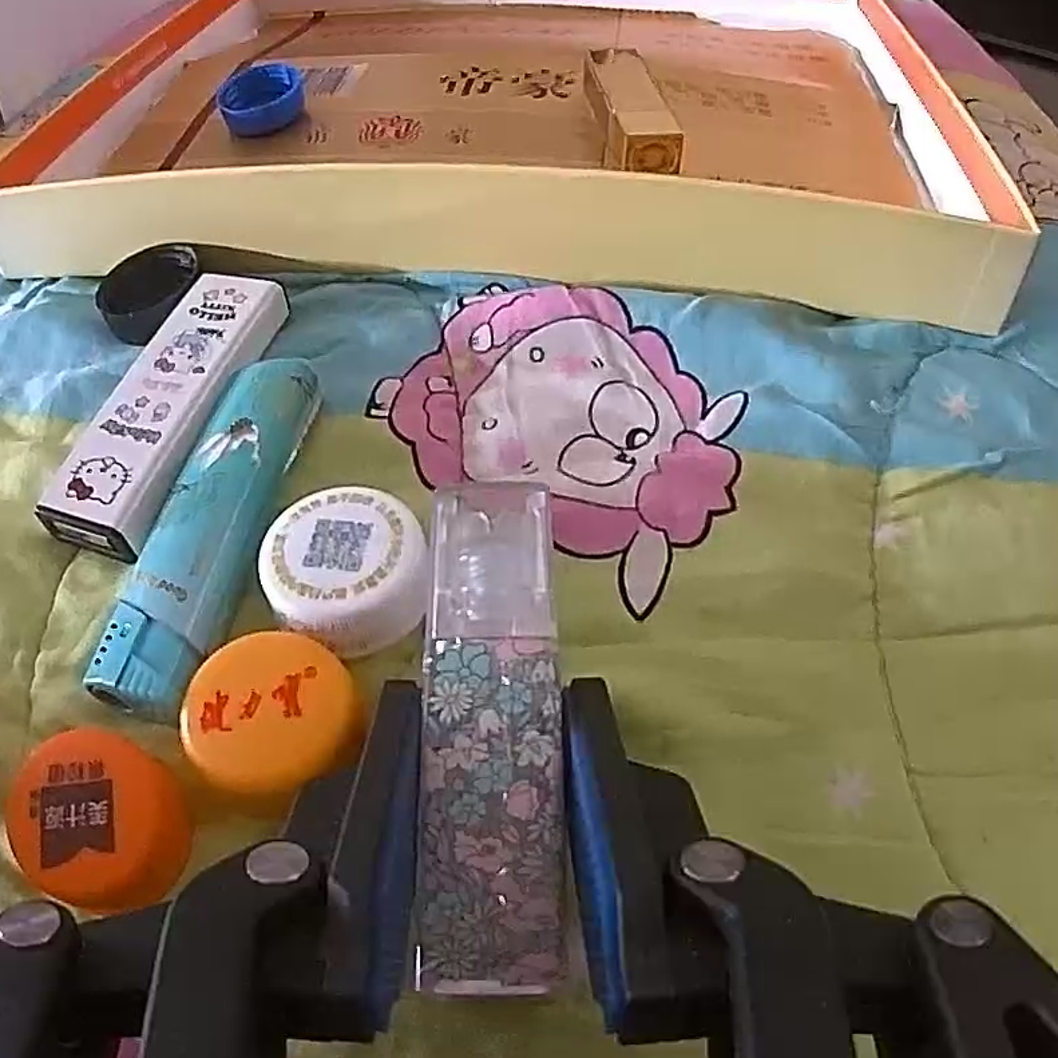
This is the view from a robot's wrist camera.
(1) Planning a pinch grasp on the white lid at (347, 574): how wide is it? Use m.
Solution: 0.028 m
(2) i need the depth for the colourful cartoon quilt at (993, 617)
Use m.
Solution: 0.134 m
